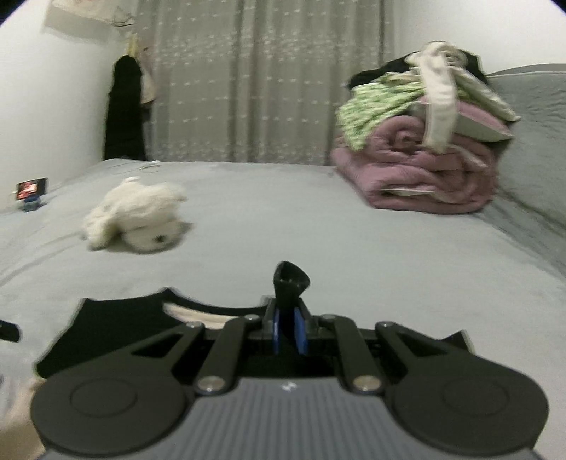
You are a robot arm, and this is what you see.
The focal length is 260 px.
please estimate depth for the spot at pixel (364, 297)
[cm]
37.2
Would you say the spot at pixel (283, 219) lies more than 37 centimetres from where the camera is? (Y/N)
Y.
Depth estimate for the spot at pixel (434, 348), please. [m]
0.069
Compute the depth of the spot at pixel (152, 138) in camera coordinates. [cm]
215.5
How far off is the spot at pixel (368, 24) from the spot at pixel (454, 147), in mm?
1965
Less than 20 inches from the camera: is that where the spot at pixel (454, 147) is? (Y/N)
N.
